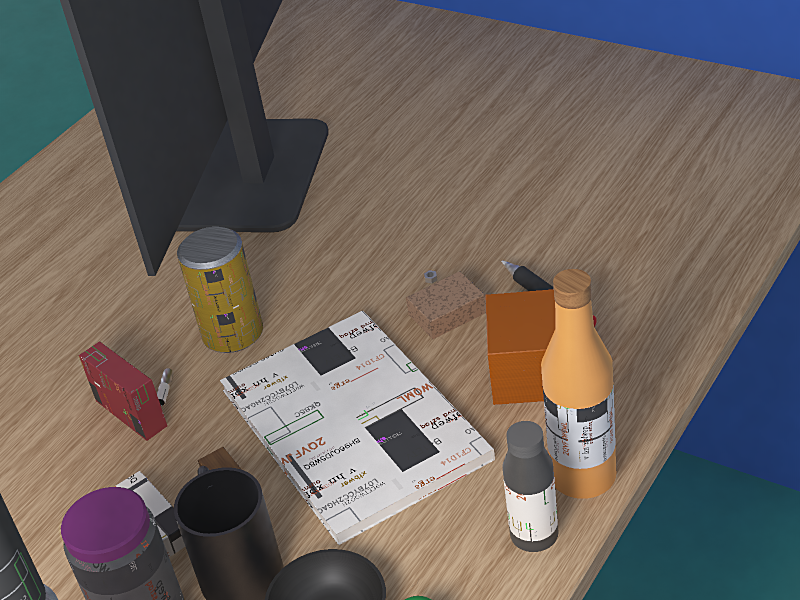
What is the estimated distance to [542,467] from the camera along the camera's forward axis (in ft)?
3.730

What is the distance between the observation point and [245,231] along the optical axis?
1.590 meters

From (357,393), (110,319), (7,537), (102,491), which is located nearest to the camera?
(7,537)

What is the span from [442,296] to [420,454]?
8.26 inches

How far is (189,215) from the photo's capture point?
161.5cm

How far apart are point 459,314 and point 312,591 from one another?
35.6 centimetres

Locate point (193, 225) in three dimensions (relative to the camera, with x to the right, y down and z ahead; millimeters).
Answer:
(-239, -86, 1600)

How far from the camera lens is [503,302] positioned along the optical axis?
134.2 centimetres

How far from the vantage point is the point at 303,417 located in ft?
4.373

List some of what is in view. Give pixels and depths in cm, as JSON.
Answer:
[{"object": "bottle", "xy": [578, 393], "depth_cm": 114.7}]

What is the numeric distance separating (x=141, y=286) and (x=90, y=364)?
0.204 m

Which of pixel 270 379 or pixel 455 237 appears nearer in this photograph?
pixel 270 379

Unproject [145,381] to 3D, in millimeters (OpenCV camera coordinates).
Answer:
(-244, 78, 1324)

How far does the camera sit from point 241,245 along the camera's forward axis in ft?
4.531

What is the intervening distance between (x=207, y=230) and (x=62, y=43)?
7.537 ft

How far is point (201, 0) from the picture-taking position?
4.888 ft

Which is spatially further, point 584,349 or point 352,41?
point 352,41

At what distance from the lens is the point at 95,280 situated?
5.119 ft
